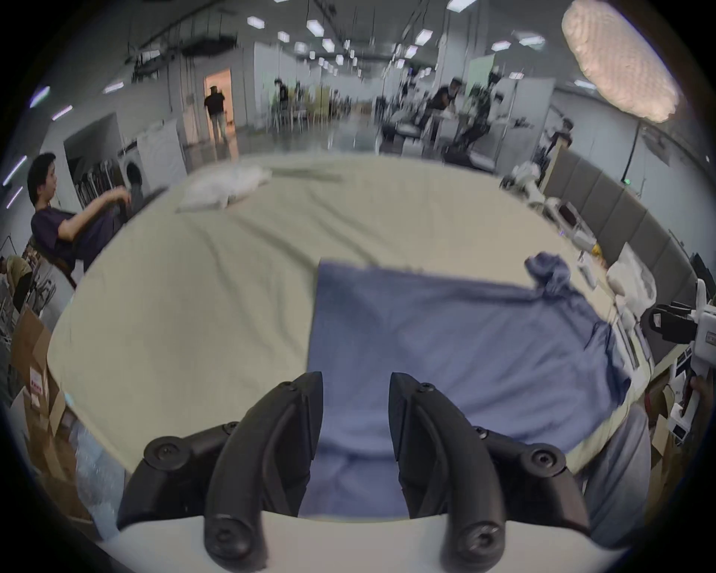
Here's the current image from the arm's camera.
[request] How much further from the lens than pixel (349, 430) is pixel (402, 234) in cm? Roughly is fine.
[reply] 22
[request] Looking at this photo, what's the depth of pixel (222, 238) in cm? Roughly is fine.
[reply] 37
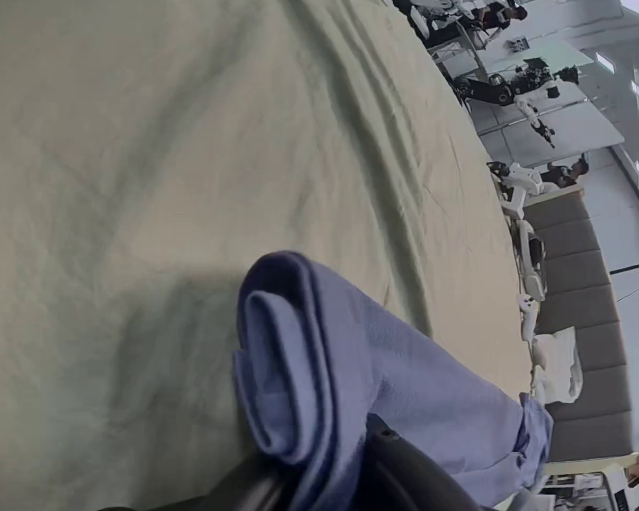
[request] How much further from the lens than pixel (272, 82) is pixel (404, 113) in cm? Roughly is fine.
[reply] 15
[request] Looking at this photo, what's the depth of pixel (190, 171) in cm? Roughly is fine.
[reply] 10
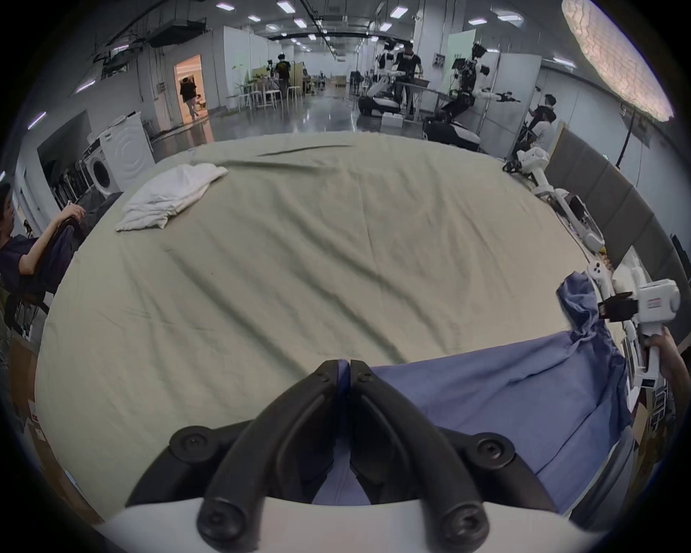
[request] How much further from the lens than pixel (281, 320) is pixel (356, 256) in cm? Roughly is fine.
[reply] 6
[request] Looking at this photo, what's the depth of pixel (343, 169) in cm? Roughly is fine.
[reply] 41
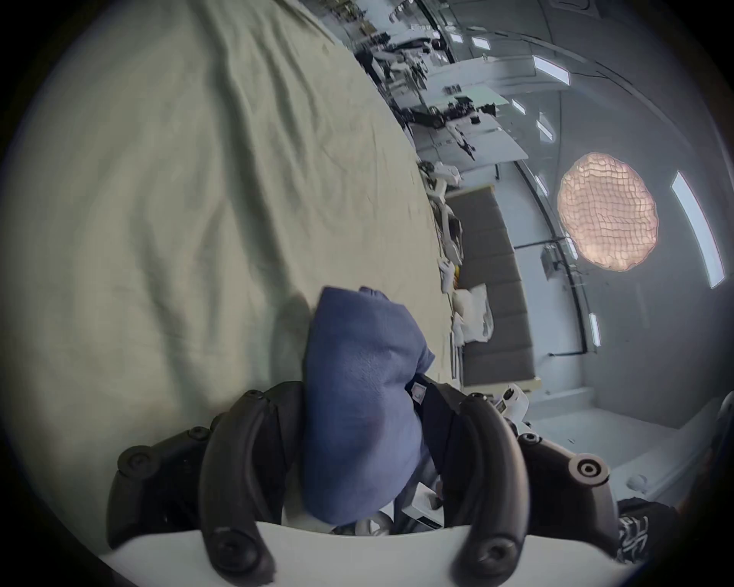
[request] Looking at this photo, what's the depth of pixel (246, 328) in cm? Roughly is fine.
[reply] 10
